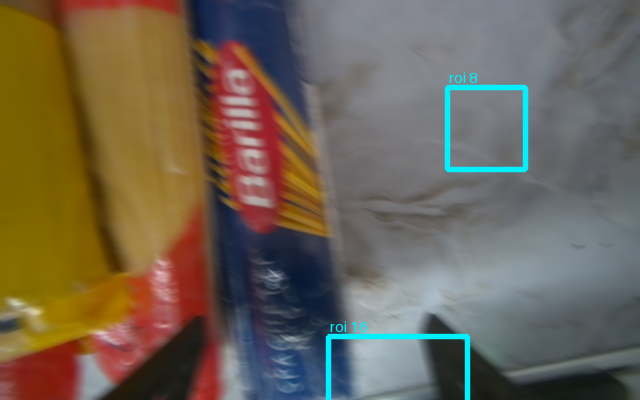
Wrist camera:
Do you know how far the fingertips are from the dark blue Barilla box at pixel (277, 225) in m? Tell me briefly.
approx 0.044 m
